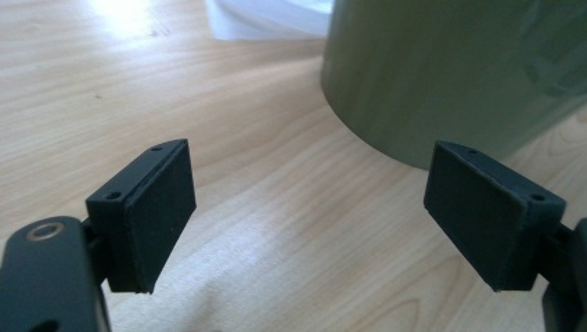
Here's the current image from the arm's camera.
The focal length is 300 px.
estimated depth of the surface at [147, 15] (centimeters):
25.4
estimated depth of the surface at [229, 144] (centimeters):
18.8
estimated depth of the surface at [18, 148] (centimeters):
16.3
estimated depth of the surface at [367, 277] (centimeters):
15.3
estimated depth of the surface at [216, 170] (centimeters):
17.5
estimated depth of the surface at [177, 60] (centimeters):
22.7
